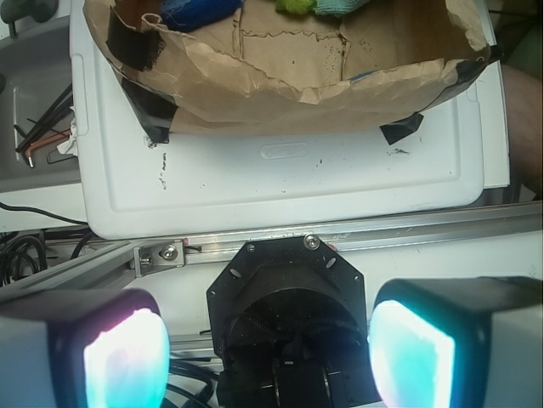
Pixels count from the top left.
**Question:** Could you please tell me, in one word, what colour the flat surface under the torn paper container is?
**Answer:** White.

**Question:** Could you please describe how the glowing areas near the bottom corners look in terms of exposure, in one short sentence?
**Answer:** They are very bright and look overexposed, with a cyan and white glow.

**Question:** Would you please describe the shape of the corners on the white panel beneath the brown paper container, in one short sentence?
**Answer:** The corners of the white panel are rounded.

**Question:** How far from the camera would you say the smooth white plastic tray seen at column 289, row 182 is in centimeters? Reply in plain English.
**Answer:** It's about 28.5 cm away.

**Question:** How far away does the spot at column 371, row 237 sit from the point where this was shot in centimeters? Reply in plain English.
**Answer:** I'd say 28.6 cm.

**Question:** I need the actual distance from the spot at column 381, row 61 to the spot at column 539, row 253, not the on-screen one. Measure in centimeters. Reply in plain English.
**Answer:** Approximately 28.8 cm.

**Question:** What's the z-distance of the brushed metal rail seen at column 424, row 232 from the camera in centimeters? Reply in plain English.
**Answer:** It's about 28.6 cm away.

